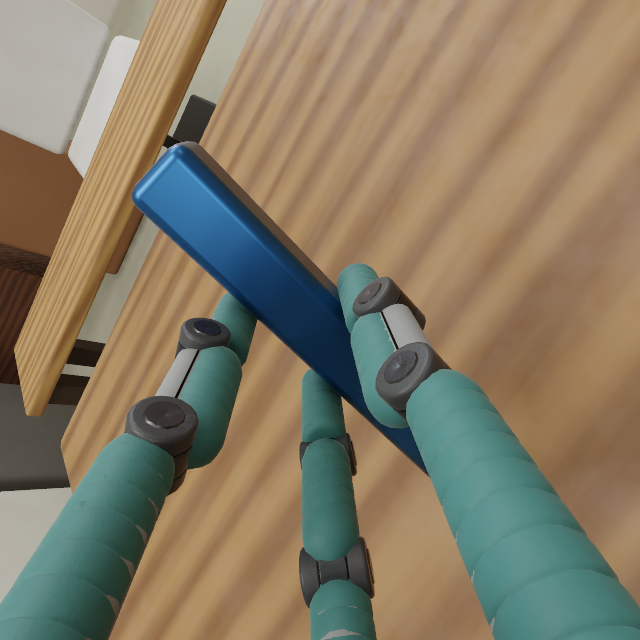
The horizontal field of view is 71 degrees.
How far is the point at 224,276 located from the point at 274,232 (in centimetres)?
2.2

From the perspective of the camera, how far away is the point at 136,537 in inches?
2.95

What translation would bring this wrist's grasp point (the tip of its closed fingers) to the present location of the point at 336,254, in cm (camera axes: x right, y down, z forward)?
(1.9, -6.4, 21.6)

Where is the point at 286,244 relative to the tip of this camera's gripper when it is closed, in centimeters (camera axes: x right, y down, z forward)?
(-0.6, -3.4, -1.4)

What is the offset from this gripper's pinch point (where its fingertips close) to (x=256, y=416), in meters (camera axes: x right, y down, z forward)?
(-0.053, 0.081, 0.243)

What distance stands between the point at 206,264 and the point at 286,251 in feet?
0.088

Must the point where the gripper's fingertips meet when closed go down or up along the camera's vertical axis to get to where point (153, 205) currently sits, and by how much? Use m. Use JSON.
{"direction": "up", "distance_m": 0.043}

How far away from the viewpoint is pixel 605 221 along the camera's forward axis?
0.247 metres

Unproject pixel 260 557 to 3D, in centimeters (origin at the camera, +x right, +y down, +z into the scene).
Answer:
(-4.9, 19.7, 37.0)

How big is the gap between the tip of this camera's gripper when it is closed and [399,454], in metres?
0.171

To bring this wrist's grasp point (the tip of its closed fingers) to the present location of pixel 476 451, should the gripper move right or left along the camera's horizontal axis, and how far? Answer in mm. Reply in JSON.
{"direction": "right", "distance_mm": 28}

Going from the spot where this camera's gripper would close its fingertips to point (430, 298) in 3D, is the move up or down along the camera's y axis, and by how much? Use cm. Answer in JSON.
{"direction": "up", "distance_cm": 2.3}

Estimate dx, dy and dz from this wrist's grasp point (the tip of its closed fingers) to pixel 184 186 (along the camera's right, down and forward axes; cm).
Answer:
(-3.6, -4.9, -3.0)

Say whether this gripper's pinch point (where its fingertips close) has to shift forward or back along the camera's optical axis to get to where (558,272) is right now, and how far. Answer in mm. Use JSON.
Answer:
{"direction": "forward", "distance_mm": 92}

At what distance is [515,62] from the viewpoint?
30.5cm

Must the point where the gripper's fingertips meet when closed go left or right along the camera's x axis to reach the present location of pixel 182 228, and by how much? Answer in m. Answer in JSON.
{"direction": "left", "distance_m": 0.038}

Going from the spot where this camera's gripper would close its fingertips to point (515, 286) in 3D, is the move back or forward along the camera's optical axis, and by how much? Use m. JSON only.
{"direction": "forward", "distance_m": 0.107}

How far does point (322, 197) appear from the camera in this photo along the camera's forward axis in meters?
0.410

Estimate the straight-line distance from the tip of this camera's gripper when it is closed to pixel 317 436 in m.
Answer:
0.035

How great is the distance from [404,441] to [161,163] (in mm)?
135
